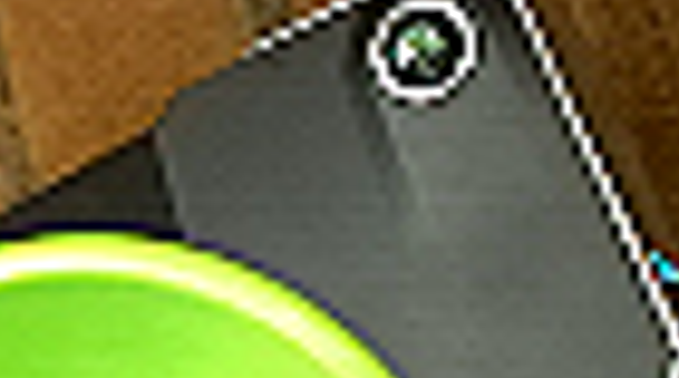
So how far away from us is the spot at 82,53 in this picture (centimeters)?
about 88.0 centimeters
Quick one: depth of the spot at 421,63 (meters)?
about 0.450 meters
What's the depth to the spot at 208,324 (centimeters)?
about 15.9 centimeters
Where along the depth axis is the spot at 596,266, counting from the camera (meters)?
about 0.405 meters
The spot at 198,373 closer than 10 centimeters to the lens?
no
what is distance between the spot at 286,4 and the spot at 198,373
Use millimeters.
about 667 millimeters
